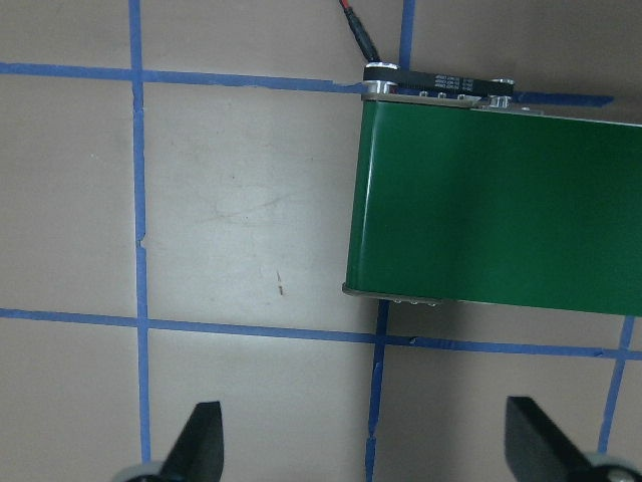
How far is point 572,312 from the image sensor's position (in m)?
0.454

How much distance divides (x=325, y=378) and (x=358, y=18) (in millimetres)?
343

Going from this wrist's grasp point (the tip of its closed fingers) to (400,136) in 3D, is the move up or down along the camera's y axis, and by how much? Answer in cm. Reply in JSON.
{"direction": "up", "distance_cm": 13.8}

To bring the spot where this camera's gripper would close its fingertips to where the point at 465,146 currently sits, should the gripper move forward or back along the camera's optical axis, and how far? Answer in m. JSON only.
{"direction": "forward", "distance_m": 0.193}

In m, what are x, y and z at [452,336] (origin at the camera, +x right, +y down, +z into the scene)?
(0.129, 0.094, 0.464)

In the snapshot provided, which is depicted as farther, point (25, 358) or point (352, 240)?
point (25, 358)

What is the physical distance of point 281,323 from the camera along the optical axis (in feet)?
1.532

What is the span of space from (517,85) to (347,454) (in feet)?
1.317

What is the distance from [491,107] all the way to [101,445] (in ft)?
1.678

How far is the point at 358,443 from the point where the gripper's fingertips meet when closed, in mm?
368

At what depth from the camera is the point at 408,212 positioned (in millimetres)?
365

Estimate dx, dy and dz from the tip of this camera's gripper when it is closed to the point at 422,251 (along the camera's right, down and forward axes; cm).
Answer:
(6.6, -5.1, 21.0)

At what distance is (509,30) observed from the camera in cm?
40.1

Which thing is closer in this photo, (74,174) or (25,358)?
(74,174)

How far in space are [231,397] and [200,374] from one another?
0.041 m

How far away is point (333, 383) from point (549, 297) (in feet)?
0.737

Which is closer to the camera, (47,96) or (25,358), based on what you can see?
(47,96)

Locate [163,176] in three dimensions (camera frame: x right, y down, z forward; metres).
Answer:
(-0.151, -0.063, 0.438)

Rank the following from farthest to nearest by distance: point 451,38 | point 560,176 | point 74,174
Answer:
point 74,174, point 451,38, point 560,176

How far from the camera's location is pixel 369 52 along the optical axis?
401 mm

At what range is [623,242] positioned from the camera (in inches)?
14.35

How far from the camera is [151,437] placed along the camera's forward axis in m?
0.500

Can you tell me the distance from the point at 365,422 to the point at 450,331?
5.18 inches

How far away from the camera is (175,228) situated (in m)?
0.449

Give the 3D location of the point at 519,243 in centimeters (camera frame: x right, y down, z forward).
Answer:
(15.4, 0.0, 36.7)

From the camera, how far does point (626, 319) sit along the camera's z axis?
0.453m

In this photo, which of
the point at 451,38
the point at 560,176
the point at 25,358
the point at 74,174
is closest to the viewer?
the point at 560,176
